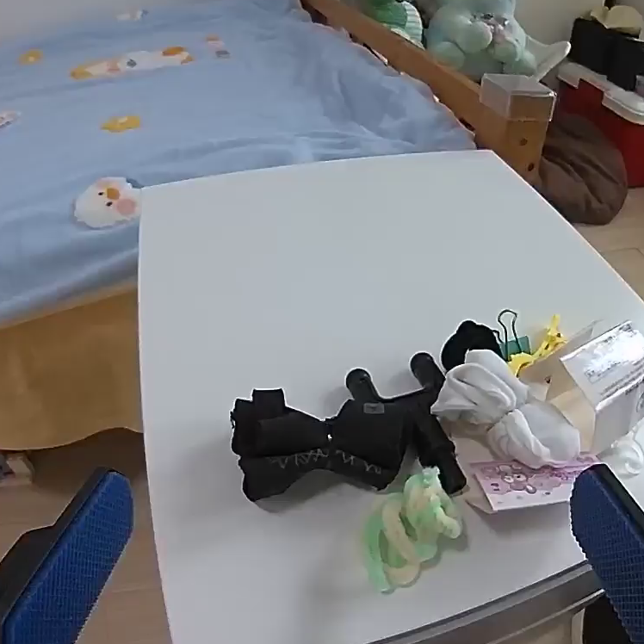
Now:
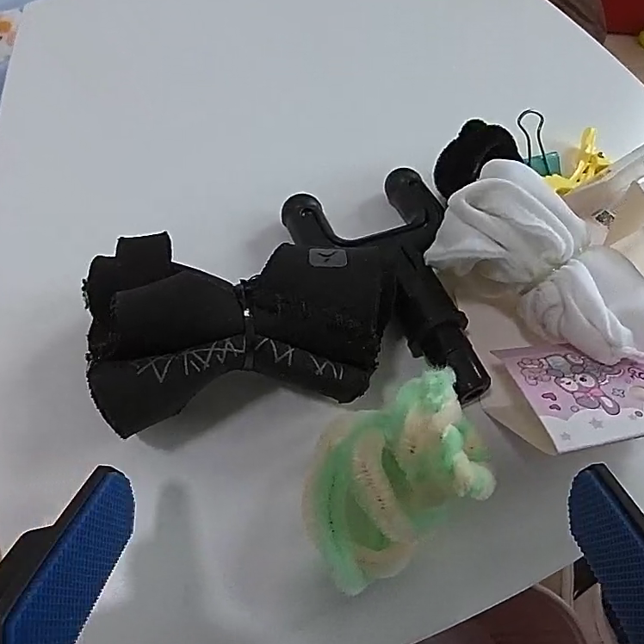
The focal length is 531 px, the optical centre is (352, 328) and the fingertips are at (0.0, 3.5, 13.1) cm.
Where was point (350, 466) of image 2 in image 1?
[381, 518]
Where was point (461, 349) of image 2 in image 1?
[450, 463]
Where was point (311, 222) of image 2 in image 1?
[364, 387]
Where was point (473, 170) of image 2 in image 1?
[463, 354]
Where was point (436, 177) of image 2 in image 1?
[442, 358]
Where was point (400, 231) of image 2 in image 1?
[418, 393]
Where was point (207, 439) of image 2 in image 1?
[300, 508]
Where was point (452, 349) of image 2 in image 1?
[445, 463]
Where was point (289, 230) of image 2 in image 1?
[351, 391]
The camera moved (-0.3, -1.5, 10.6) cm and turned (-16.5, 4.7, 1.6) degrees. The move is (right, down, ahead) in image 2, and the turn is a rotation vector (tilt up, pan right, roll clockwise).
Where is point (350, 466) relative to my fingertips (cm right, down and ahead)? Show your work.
Same point in image 1: (381, 518)
Lens distortion: too large to triangulate
Estimated depth ≈ 11.2 cm
Right of the camera = (x − centre x) × depth / focal length = (350 − 352) × 11.2 / 531 = 0.0 cm
Down from the camera = (y − centre y) × depth / focal length = (466 − 328) × 11.2 / 531 = 2.9 cm
From the fingertips = (right, down, depth) − fingertips = (0.0, 2.9, 11.2) − (0.0, 3.5, 13.1) = (0.0, -0.6, -1.9) cm
Between the fingers? yes
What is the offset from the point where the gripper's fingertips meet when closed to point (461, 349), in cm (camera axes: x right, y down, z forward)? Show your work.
Same point in image 1: (450, 463)
Lens distortion: small
With the camera's turn undone = (450, 463) rotated by (16.5, -4.7, -1.6) degrees = (405, 305)
Shift in x = 405 − 461 = -56 px
Pixels from centre = 405 − 352 = 53 px
Depth = (focal length × move right − pixels from centre × move ahead) / shift = (531 × (-0.3) − 53 × 10.6) / (-56) = (-159.3 − 561.8) / (-56) = -721.1 / (-56) = 12.9 cm
Right of the camera = (x − centre x) × depth / focal length = (461 − 352) × 12.9 / 531 = 2.6 cm
Down from the camera = (y − centre y) × depth / focal length = (349 − 328) × 12.9 / 531 = 0.5 cm
From the fingertips = (right, down, depth) − fingertips = (2.6, 0.5, 12.9) − (0.0, 3.5, 13.1) = (2.6, -3.0, -0.2) cm
Between the fingers? no
